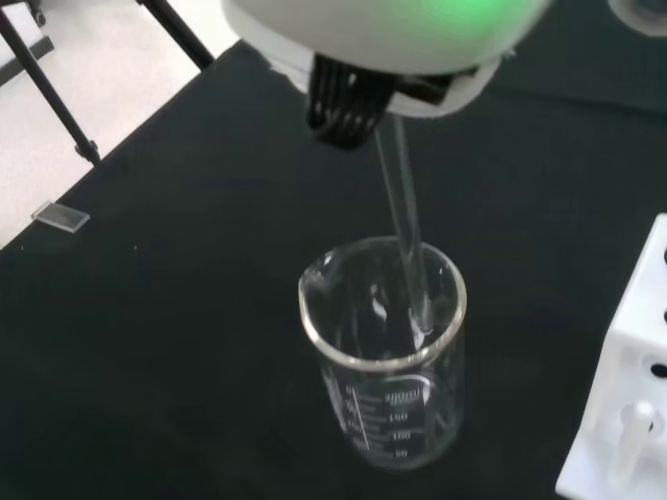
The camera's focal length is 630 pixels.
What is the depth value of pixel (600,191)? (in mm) The depth is 418 millimetres.
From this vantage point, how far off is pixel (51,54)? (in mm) About 2341 millimetres from the camera.
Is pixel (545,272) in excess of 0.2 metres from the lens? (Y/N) Y
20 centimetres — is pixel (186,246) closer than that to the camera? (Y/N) N
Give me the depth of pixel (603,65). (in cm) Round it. Roughly 51 centimetres.
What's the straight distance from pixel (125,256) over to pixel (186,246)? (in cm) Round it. 4 centimetres or so.
